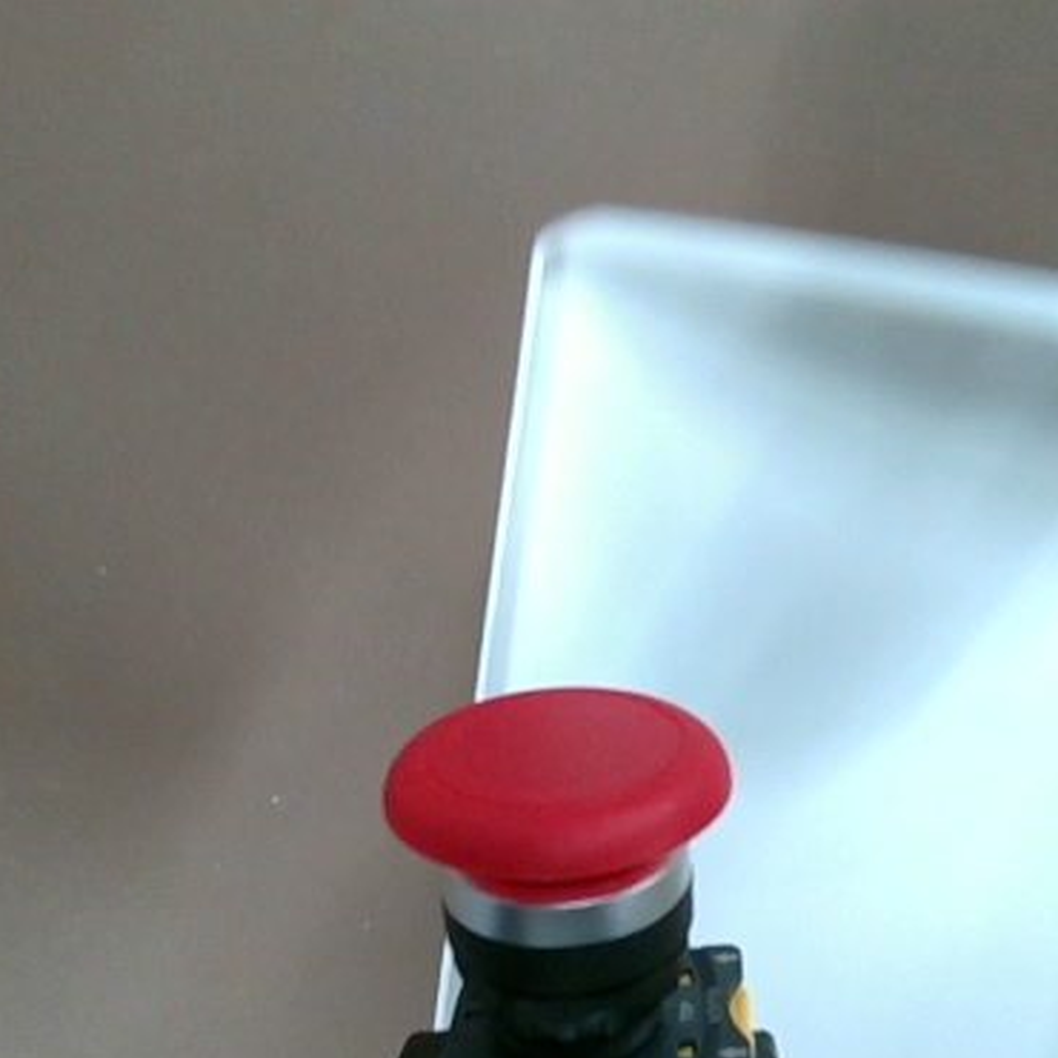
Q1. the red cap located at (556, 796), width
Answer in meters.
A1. About 0.039 m across.

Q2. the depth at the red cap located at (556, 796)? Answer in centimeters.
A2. Depth: 12.2 cm.

